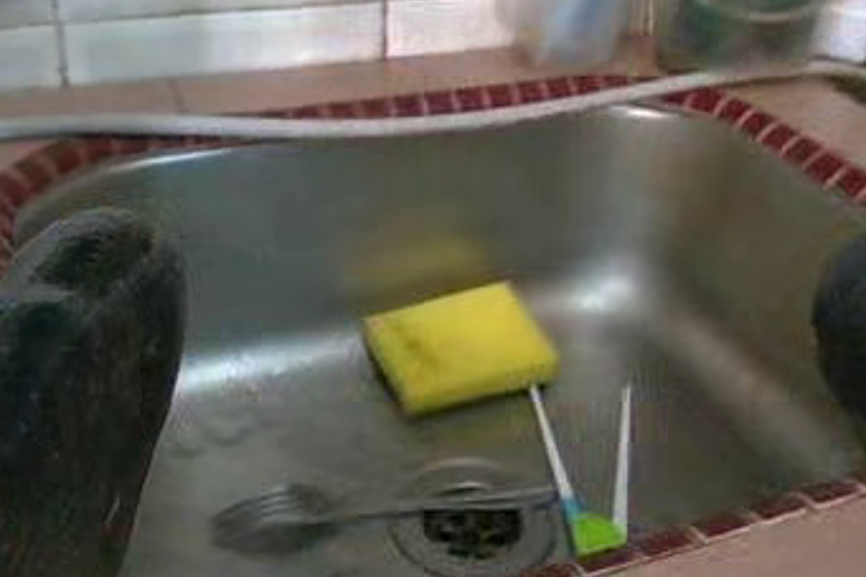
how big is the yellow sponge @ (460,349) lengthwise
9.5 cm.
